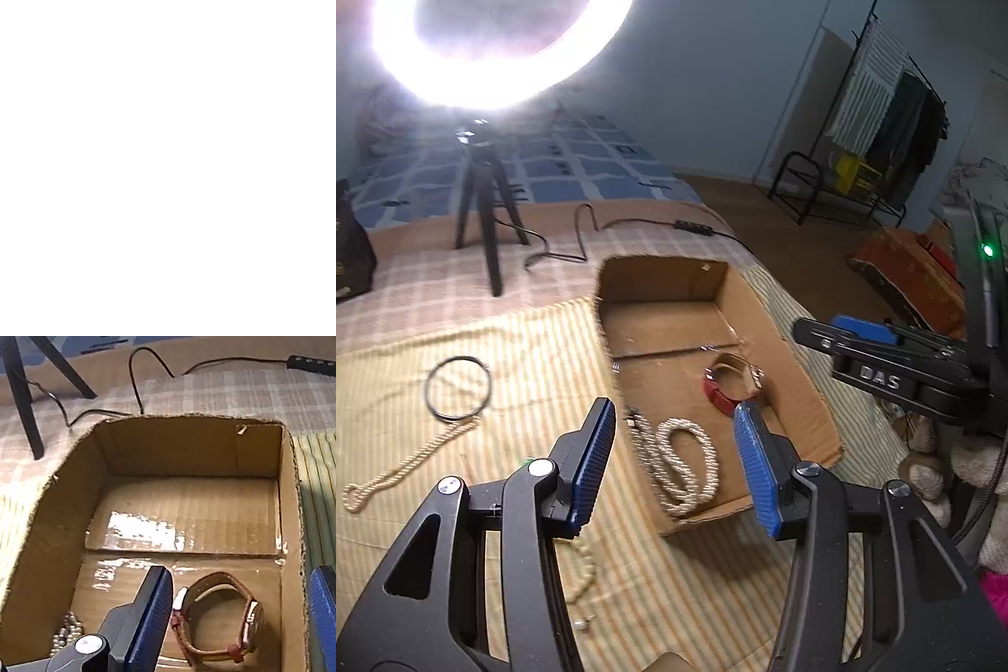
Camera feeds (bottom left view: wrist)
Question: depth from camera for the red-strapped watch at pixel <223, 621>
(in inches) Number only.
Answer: 9.1

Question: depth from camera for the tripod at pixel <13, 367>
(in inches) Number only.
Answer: 13.9

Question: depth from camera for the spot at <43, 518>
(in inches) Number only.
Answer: 10.0

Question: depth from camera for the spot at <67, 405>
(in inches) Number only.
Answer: 17.6

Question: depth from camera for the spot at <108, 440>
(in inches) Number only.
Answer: 12.0

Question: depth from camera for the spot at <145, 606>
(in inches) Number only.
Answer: 3.9

